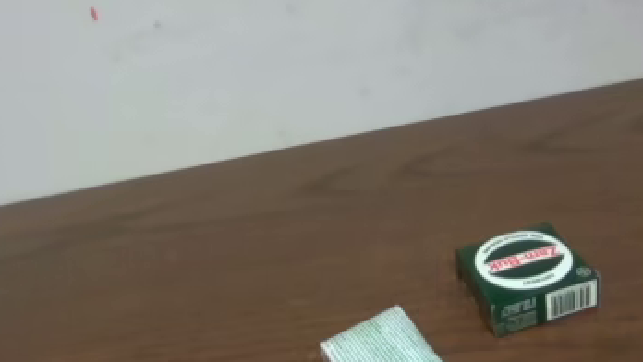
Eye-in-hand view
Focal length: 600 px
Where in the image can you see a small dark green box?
(527, 279)
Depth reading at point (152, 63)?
588 millimeters
